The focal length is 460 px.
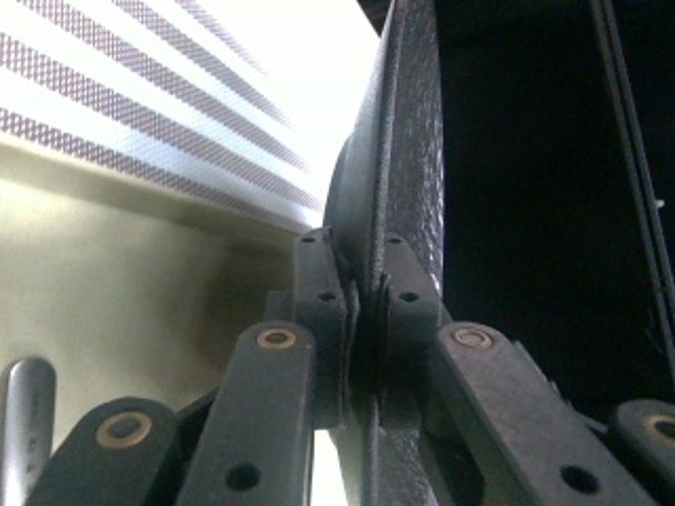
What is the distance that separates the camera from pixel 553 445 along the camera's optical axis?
0.054 m

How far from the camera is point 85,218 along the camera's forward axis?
0.132 meters

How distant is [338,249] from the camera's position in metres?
0.112

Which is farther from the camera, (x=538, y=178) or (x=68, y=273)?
(x=538, y=178)

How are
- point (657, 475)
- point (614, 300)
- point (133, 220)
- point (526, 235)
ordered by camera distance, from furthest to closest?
point (526, 235) > point (614, 300) > point (133, 220) > point (657, 475)

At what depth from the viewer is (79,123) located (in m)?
0.138

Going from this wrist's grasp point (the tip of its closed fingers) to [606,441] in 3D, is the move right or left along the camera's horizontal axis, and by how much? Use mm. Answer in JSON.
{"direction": "right", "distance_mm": 33}

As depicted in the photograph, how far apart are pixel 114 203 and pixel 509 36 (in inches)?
55.27

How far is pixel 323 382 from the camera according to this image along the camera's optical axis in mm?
84

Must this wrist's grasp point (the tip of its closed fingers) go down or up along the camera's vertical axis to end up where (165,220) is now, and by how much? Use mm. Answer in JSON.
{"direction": "up", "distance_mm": 19}

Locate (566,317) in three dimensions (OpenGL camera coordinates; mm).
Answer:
(554, -157, -1155)

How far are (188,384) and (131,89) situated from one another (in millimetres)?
110

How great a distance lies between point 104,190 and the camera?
0.133 metres

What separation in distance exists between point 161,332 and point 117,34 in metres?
0.108

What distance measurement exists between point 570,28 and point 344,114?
1141 mm

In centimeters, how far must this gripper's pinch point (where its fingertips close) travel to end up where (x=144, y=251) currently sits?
7.7

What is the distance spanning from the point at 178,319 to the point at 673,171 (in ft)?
4.160

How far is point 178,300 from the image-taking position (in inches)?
6.43

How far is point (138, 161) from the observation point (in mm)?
159

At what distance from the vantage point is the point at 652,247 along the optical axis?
108.9 centimetres

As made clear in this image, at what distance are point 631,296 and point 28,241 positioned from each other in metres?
1.253

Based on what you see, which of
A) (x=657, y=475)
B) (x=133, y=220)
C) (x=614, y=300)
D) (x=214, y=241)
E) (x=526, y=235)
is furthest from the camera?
(x=526, y=235)

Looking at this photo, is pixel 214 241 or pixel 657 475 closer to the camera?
pixel 657 475

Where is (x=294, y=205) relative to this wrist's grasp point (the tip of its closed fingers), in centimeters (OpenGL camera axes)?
(-2.7, 3.5, -15.2)

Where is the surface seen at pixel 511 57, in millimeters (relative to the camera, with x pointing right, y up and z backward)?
(473, 534, -1286)

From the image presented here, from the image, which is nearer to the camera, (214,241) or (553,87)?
(214,241)

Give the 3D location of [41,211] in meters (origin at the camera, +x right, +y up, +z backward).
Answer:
(-0.081, 0.011, -0.119)
